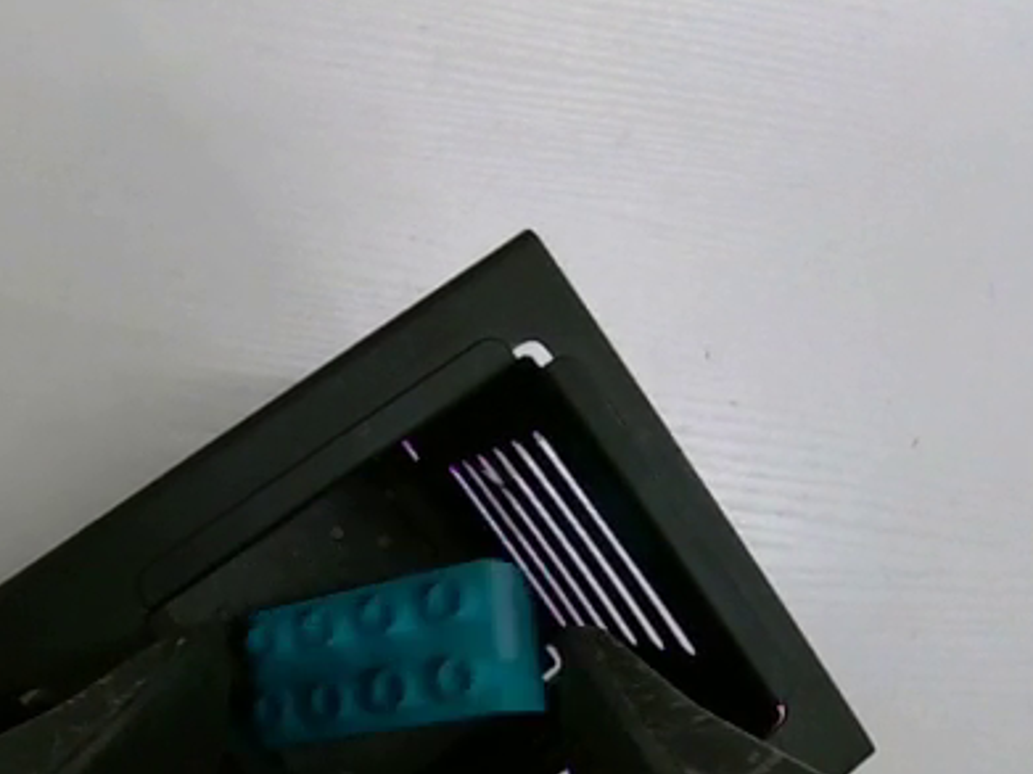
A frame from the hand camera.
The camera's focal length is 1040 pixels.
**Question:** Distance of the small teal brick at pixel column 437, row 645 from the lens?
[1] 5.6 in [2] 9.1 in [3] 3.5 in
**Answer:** [1] 5.6 in

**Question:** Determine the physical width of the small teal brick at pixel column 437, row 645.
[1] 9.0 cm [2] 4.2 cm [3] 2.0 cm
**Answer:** [3] 2.0 cm

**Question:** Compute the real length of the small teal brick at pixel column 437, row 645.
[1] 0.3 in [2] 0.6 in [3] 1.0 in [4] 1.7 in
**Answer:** [4] 1.7 in

